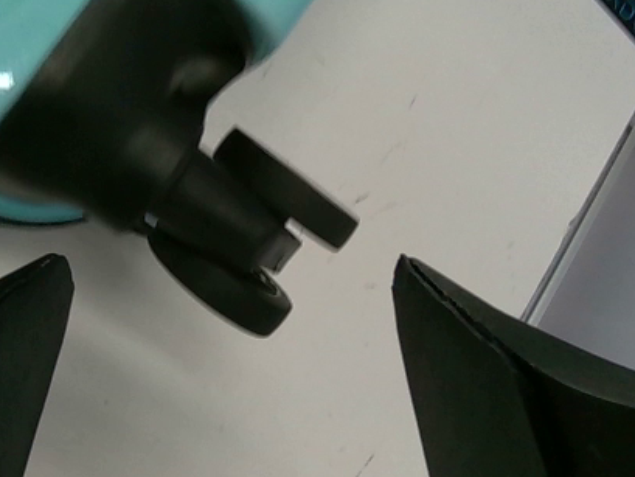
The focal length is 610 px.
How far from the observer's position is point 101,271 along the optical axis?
352 millimetres

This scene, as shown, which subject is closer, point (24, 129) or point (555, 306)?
point (24, 129)

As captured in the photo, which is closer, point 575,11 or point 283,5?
point 283,5

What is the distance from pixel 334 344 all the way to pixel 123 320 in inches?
5.61

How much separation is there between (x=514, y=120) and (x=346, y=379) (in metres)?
0.230

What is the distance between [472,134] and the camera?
17.90 inches

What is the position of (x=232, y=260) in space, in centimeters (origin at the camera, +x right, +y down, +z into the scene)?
(-2.5, 0.6, 17.8)

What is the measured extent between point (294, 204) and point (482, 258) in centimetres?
31.1

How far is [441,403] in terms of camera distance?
116 millimetres

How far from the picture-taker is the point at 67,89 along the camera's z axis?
0.137 meters

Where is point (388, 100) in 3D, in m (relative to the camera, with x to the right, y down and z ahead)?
(0.049, -0.096, 0.424)

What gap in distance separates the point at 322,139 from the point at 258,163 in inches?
9.10

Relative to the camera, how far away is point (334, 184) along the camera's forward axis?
41.1 cm

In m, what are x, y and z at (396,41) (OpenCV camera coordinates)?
(0.055, -0.138, 0.423)

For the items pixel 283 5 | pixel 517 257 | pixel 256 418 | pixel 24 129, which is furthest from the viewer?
pixel 517 257

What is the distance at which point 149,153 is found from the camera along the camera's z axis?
0.497 feet

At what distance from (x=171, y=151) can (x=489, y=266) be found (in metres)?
0.358

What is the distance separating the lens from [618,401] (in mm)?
67

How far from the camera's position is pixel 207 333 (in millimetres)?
381

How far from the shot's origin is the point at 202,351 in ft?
1.249

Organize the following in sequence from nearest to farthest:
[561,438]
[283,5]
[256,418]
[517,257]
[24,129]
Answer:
[561,438]
[24,129]
[283,5]
[256,418]
[517,257]
